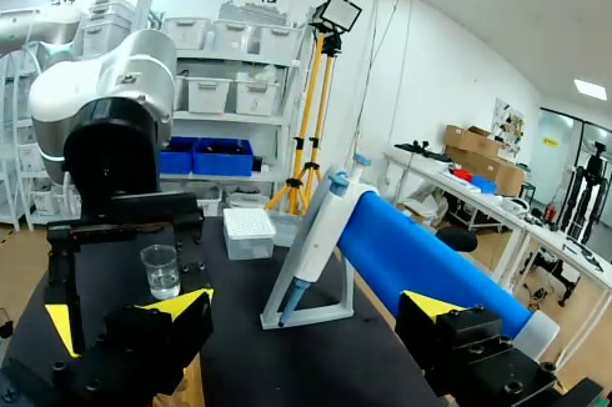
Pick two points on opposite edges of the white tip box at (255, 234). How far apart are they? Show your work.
True span ≈ 11.0 cm
Opposite edges: (224, 234), (275, 234)
Span in the image = 275 - 224 = 51 px
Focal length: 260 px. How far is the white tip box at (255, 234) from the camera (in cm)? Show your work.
Depth = focal length * true span / span in the image = 260 * 11.0 / 51 = 56.1 cm
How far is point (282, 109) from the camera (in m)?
2.070
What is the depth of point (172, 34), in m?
1.287
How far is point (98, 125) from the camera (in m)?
0.112
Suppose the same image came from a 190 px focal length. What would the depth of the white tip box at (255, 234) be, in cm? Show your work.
Depth = focal length * true span / span in the image = 190 * 11.0 / 51 = 41.0 cm
